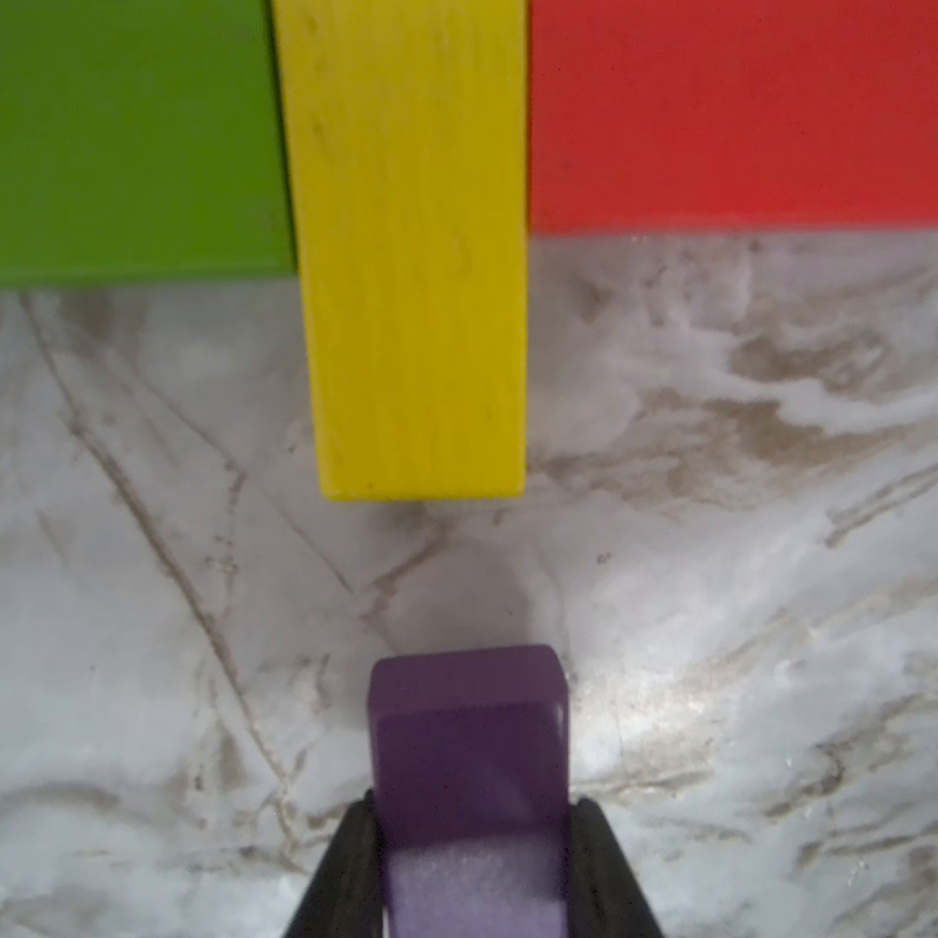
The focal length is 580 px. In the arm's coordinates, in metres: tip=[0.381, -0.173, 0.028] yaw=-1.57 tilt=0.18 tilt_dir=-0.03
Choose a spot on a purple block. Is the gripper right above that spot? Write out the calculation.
Purple block: at (465, 726)
Spot straight below the gripper: (474, 830)
Error right in the picture: about -0.002 m
Error up in the picture: about 0.023 m
Picture right, in the arm's axes = (cos(yaw), sin(yaw)) = (cos(-1.57), sin(-1.57)) = (0.001, -1.000)
Picture up, in the arm's axes = (-sin(yaw), cos(yaw)) = (1.000, 0.001)
Move = error right * picture right + error up * picture up = -0.002 * (0.001, -1.000) + 0.023 * (1.000, 0.001) = (0.023, 0.002) m
Goal = tip + move = (0.381, -0.173) + (0.023, 0.002) = (0.404, -0.171) m
Length of the move = sqrt(0.023^2 + 0.002^2) = 0.023 m
Lined up (within 0.02 m)? 0.023 >= 0.02, so no
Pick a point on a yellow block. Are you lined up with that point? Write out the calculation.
Yellow block: at (414, 230)
Spot straight below the gripper: (474, 830)
Error right in the picture: about -0.007 m
Error up in the picture: about 0.085 m
Picture right, in the arm's axes = (cos(yaw), sin(yaw)) = (cos(-1.57), sin(-1.57)) = (0.001, -1.000)
Picture up, in the arm's axes = (-sin(yaw), cos(yaw)) = (1.000, 0.001)
Move = error right * picture right + error up * picture up = -0.007 * (0.001, -1.000) + 0.085 * (1.000, 0.001) = (0.085, 0.007) m
Goal = tip + move = (0.381, -0.173) + (0.085, 0.007) = (0.466, -0.166) m
Length of the move = sqrt(0.085^2 + 0.007^2) = 0.085 m
Lined up (within 0.02 m)? 0.085 >= 0.02, so no
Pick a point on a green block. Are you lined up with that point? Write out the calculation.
Green block: at (31, 132)
Spot straight below the gripper: (474, 830)
Error right in the picture: about -0.052 m
Error up in the picture: about 0.096 m
Picture right, in the arm's axes = (cos(yaw), sin(yaw)) = (cos(-1.57), sin(-1.57)) = (0.001, -1.000)
Picture up, in the arm's axes = (-sin(yaw), cos(yaw)) = (1.000, 0.001)
Move = error right * picture right + error up * picture up = -0.052 * (0.001, -1.000) + 0.096 * (1.000, 0.001) = (0.096, 0.052) m
Goal = tip + move = (0.381, -0.173) + (0.096, 0.052) = (0.477, -0.121) m
Length of the move = sqrt(0.096^2 + 0.052^2) = 0.109 m
Lined up (within 0.02 m)? 0.109 >= 0.02, so no
